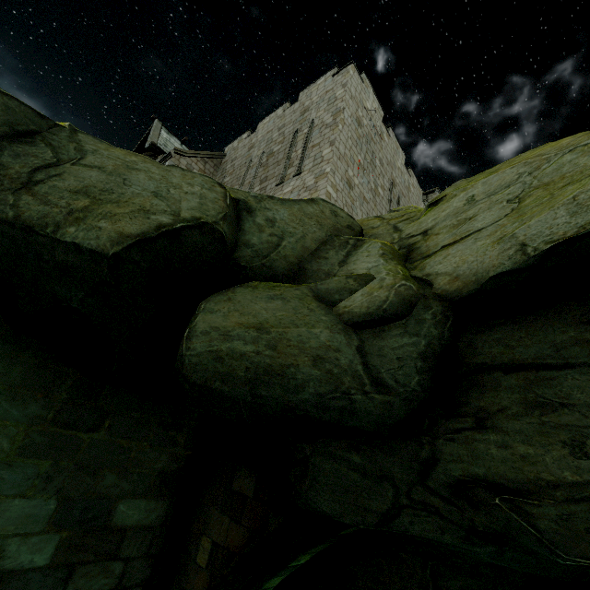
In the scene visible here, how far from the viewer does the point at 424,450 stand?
370cm

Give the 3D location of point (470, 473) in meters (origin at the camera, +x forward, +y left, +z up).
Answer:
(3.40, -2.02, -2.06)

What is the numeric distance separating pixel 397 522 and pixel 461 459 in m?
1.07

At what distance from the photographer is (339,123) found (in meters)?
11.7

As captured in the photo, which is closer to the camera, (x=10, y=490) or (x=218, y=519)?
(x=10, y=490)

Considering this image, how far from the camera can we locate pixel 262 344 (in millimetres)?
3641

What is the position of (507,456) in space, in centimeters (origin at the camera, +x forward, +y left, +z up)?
(323, -233, -177)

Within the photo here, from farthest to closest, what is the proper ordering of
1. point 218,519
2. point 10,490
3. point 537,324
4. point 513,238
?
point 218,519 > point 10,490 > point 537,324 > point 513,238

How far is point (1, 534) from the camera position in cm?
403

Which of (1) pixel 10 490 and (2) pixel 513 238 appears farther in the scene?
(1) pixel 10 490

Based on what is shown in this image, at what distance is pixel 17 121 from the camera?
149 inches

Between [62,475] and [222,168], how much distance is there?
17554 mm

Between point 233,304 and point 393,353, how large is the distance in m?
2.17

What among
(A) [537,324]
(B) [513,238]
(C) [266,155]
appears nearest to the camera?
(B) [513,238]

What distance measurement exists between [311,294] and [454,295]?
1.87 m

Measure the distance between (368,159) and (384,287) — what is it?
37.7 feet

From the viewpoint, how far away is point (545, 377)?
10.7ft

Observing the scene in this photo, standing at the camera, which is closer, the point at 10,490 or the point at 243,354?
the point at 243,354

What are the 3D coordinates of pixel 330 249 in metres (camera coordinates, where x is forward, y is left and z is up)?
(5.03, -0.61, 0.78)

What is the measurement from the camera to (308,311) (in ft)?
13.4

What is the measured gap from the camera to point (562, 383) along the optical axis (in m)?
3.15

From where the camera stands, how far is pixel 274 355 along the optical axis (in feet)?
11.9

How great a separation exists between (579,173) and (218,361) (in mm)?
4496
